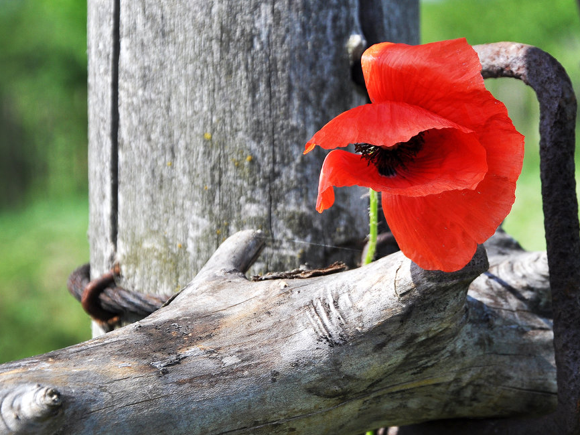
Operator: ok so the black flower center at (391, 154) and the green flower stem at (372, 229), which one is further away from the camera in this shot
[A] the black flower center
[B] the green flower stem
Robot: B
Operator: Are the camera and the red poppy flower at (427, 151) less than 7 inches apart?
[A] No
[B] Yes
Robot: A
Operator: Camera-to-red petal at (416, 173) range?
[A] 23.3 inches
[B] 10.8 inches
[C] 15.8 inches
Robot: B
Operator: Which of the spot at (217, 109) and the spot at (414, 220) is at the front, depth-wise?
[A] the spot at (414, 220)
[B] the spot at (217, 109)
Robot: A
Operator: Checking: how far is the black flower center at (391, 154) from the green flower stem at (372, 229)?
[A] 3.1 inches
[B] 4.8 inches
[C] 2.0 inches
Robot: C
